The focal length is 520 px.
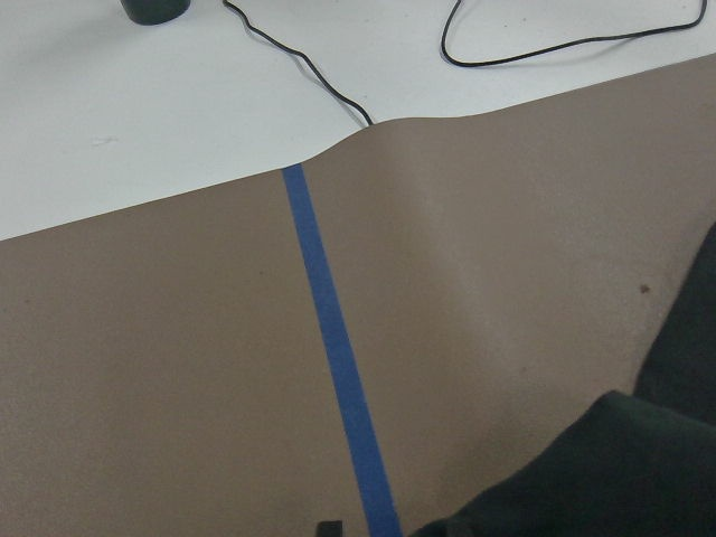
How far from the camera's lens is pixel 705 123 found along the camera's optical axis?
0.25 meters

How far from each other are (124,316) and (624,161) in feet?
0.77

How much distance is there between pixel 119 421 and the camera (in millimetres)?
197

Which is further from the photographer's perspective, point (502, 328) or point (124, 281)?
point (124, 281)

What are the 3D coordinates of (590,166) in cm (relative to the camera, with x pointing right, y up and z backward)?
(10.7, 4.9, -24.0)

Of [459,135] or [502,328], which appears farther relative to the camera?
[459,135]

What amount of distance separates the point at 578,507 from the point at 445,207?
0.13 metres

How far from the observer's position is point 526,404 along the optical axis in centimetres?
18.3

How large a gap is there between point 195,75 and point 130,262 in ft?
1.02

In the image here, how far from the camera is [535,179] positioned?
239mm

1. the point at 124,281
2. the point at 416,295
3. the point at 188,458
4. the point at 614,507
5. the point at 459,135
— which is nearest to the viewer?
the point at 614,507

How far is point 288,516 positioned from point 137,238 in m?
0.15

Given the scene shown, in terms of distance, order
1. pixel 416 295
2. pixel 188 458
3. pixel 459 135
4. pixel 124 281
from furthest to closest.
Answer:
pixel 459 135 → pixel 124 281 → pixel 416 295 → pixel 188 458

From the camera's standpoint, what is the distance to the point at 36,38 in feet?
1.84

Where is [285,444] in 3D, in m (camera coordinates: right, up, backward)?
(-0.026, -0.061, -0.185)

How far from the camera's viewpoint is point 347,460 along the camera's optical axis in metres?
0.18

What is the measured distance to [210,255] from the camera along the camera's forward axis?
0.24 meters

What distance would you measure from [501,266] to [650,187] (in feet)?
0.26

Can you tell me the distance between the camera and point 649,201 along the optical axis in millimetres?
225

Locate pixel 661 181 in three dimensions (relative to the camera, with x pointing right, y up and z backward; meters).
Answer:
(0.134, 0.040, -0.230)

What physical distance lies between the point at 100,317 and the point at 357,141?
14.3 cm

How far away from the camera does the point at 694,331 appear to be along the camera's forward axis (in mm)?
188

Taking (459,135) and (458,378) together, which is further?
(459,135)
